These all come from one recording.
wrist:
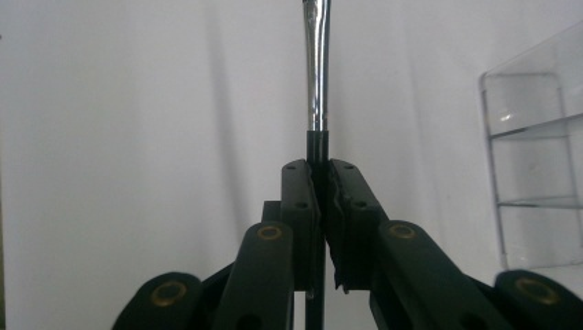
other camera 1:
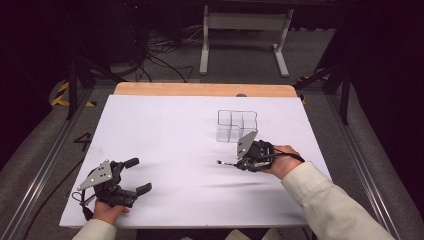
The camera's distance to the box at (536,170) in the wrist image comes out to 7.5in.
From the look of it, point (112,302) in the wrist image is 6.1in from the camera.
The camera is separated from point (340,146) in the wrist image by 7.0in.
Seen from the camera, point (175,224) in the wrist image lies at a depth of 6.4in.
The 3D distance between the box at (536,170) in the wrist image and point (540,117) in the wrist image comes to 1.4in.
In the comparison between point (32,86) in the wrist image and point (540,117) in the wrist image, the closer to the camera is point (32,86) in the wrist image.
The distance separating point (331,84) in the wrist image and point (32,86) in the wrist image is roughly 6.4in.
